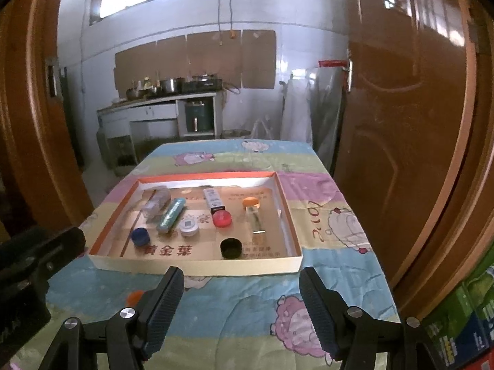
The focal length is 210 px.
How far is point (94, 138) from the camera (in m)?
2.147
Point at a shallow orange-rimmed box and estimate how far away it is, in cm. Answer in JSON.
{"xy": [278, 246], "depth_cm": 30.2}
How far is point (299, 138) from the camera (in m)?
1.438
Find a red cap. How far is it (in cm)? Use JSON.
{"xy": [221, 217], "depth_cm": 33.2}
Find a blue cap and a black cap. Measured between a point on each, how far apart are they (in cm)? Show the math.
Blue cap: at (139, 235), depth ≈ 29.9 cm
Black cap: at (230, 246), depth ≈ 28.9 cm
Difference across the image ≈ 14.3 cm
Depth difference = 29.9 − 28.9 = 1.0 cm
Straight-line distance = √(difference across the image² + depth difference²) = √(14.3² + 1.0²) = 14.3 cm
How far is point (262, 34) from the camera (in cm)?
151.0
